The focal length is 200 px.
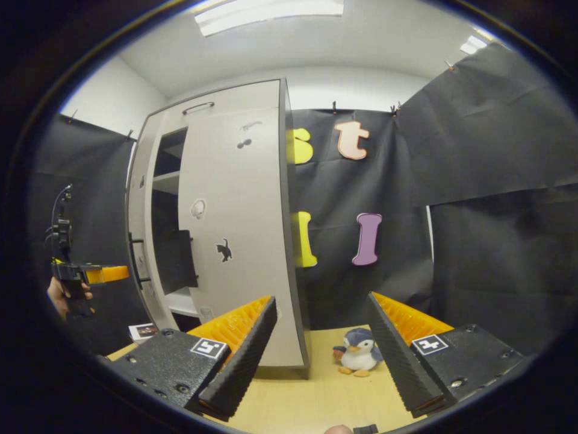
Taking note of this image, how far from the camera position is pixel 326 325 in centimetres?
95.8

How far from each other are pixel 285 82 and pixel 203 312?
79.4 centimetres

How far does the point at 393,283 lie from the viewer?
87.1cm

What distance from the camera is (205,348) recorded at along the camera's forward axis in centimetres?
6.6

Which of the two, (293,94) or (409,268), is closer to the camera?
(409,268)

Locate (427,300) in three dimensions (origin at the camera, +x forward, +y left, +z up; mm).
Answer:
(776, -761, -539)

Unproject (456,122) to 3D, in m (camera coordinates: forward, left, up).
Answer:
(0.460, -0.658, 0.452)

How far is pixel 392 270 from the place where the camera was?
2.891ft

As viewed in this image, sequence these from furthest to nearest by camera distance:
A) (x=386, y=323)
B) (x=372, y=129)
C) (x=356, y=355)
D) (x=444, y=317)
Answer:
1. (x=372, y=129)
2. (x=444, y=317)
3. (x=356, y=355)
4. (x=386, y=323)

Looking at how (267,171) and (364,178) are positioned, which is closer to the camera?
(267,171)

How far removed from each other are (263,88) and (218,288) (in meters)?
0.645

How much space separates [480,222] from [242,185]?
83.2cm

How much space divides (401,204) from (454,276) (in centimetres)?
51.2

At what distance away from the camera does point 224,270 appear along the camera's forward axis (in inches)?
17.39

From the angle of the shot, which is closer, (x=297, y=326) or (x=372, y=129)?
(x=297, y=326)

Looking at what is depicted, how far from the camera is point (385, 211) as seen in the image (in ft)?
2.952

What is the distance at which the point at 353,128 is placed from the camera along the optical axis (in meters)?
0.955

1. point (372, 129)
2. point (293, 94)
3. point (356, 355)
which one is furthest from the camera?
point (293, 94)

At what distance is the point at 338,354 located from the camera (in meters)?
0.484

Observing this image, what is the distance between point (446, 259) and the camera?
0.655 metres

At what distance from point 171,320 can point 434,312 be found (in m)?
1.209

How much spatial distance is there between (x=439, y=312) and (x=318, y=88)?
1841 mm

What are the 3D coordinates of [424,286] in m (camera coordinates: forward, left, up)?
(0.794, -0.723, -0.435)
